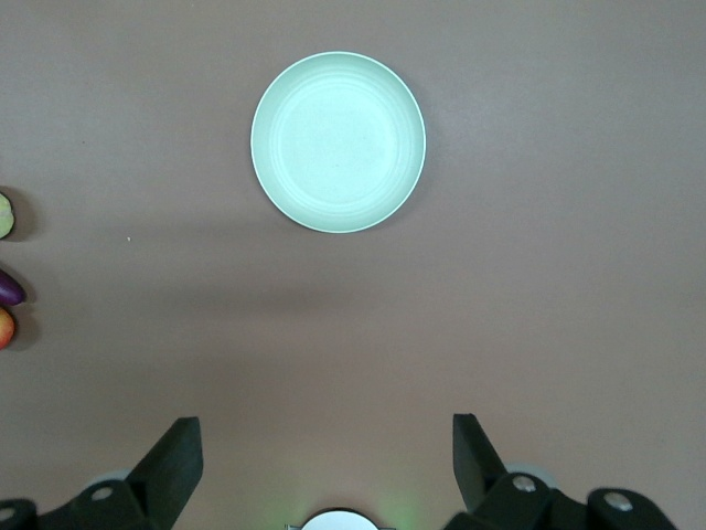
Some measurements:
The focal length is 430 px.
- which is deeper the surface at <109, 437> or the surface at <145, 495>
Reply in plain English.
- The more distant is the surface at <109, 437>.
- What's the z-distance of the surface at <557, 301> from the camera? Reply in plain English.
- Maybe 610 mm.
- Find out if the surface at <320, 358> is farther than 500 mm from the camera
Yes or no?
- Yes.
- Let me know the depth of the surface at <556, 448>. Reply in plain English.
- It's about 666 mm away.
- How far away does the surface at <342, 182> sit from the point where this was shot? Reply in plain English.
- Depth: 575 mm.
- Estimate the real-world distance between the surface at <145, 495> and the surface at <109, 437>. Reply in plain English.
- Straight line: 693 mm.
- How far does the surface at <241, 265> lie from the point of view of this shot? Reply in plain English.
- About 608 mm.
